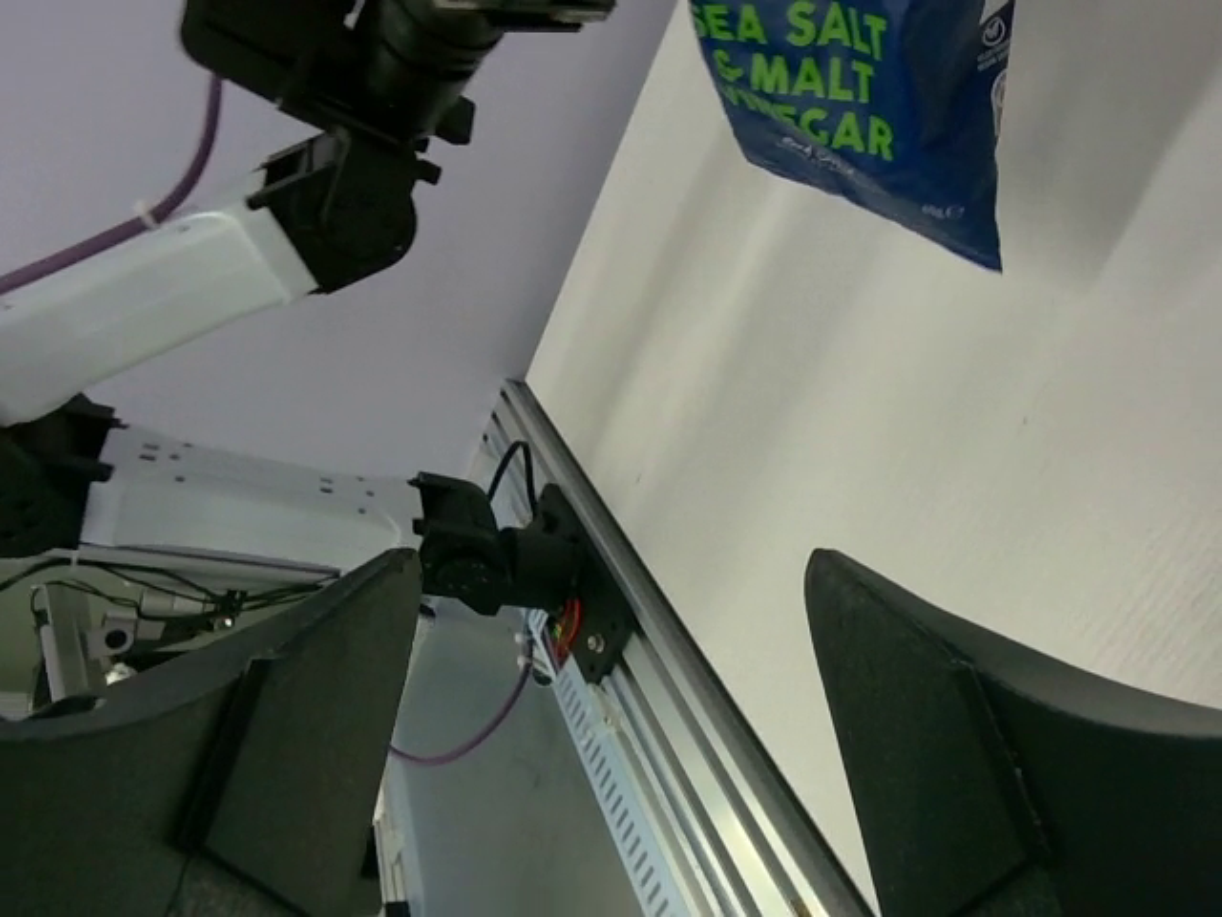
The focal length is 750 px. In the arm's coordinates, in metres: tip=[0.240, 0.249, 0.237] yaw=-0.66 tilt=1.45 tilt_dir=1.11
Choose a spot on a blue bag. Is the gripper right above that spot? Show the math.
Blue bag: pixel (863, 100)
Going straight down, the gripper lands at: (1152, 677)
Offset right in the image ≈ 0.026 m (measured in the arm's xy plane; from this camera angle, the point appears left of the landing spot)
Offset up in the image ≈ 0.168 m
Image right, in the arm's axes = (cos(yaw), sin(yaw)) = (cos(-0.66), sin(-0.66)) = (0.790, -0.613)
Image up, in the arm's axes = (-sin(yaw), cos(yaw)) = (0.613, 0.790)
Move = offset right × image right + offset up × image up = 0.026 × (0.790, -0.613) + 0.168 × (0.613, 0.790) = (0.124, 0.117) m
New position = tip + move = (0.240, 0.249) + (0.124, 0.117) = (0.364, 0.366) m
Distance to move = √(0.124² + 0.117²) = 0.170 m
Lined up (within 0.02 m)? 0.170 ≥ 0.02, so no
